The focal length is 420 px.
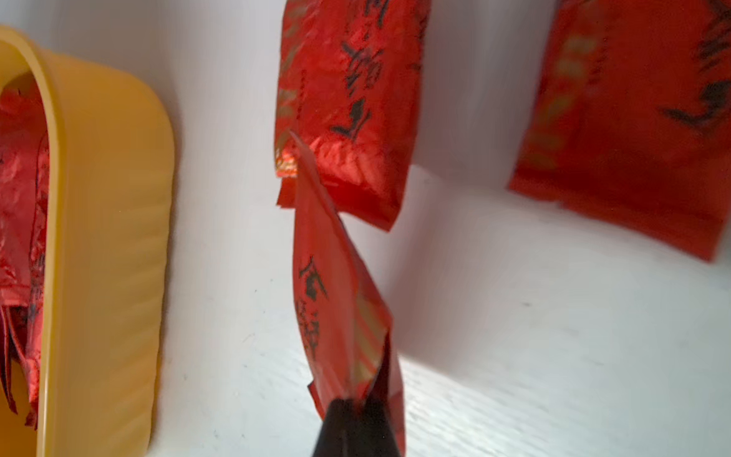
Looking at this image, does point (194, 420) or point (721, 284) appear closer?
point (721, 284)

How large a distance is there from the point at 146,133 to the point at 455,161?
143 mm

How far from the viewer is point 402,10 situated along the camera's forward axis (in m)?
0.129

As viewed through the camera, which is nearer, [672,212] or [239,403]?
[672,212]

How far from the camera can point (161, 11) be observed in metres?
0.209

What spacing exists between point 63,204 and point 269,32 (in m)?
0.107

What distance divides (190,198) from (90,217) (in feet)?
0.171

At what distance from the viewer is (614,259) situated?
13.5cm

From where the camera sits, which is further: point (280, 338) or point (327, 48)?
point (280, 338)

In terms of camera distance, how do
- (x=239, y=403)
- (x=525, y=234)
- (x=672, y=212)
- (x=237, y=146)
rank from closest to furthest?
(x=672, y=212) < (x=525, y=234) < (x=237, y=146) < (x=239, y=403)

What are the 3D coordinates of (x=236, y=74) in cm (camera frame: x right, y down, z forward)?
(-6.2, -6.9, 19.2)

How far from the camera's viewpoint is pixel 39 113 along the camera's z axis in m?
0.197

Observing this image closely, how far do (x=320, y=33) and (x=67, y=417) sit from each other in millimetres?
186

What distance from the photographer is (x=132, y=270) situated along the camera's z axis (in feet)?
0.658

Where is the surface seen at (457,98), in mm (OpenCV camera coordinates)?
(33, -44, 149)

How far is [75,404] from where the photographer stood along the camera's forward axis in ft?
0.618

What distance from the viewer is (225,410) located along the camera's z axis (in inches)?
8.83

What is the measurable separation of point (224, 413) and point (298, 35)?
178 mm

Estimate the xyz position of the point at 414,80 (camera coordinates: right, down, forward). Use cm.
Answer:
(1.6, -4.5, 13.3)

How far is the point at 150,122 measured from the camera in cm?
19.3

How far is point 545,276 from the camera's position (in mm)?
144

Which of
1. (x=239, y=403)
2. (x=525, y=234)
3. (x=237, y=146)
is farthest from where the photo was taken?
(x=239, y=403)

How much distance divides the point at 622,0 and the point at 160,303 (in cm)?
23.4
